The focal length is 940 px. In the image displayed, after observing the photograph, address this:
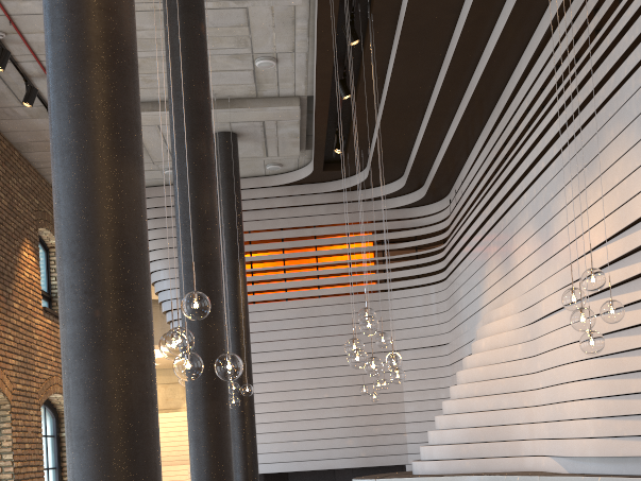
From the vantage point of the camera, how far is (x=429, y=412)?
15.6 m

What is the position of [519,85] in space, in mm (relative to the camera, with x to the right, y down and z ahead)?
(2237, -1720, 10801)

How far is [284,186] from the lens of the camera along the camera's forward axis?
667 inches

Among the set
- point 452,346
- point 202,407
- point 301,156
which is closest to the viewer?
point 202,407

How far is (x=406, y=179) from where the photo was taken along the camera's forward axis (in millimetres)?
15686

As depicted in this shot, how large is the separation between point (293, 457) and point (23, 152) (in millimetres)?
6632

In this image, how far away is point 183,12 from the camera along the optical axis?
28.9ft

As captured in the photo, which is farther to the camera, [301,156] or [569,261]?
[301,156]

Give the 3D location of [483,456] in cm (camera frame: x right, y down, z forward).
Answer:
(186, 245, 1044)

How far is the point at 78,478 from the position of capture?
12.1 feet

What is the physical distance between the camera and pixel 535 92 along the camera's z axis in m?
10.1

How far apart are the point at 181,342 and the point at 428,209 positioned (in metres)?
11.7

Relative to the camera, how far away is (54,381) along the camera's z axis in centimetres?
1566

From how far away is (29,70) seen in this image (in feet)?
39.6

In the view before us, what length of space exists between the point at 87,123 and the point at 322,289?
1273 cm

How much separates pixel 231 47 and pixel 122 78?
7812 mm

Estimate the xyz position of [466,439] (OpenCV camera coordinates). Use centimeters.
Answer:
(170, 231, 1071)

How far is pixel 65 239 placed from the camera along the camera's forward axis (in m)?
3.89

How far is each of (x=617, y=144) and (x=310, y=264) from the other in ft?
31.9

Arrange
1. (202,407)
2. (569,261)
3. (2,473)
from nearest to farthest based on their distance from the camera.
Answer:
(202,407)
(569,261)
(2,473)

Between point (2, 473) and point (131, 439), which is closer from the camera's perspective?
point (131, 439)

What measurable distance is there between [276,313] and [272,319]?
0.12 meters

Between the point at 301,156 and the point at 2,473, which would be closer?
the point at 2,473
